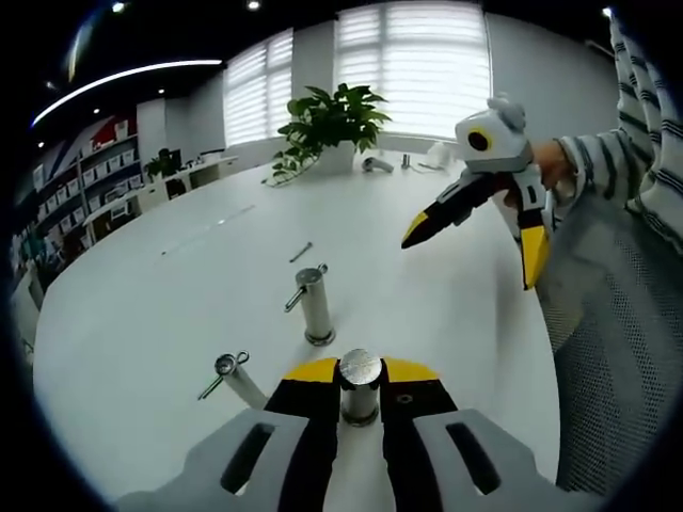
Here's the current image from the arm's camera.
Need the farther of pixel (231, 366) and pixel (443, 288) from the camera.
pixel (443, 288)
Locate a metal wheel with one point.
not in the image
Give a pixel on an upright metal pin, and its distance along the optical axis in inches.
(361, 383), 3.5 inches
Point to a thinner pin, then give the depth in inches.
(238, 377), 3.6 inches
Is pixel (345, 351) at a shallower depth than pixel (231, 414)? (yes/no)
no
Where in the image can you see a potted plant?
(326, 124)
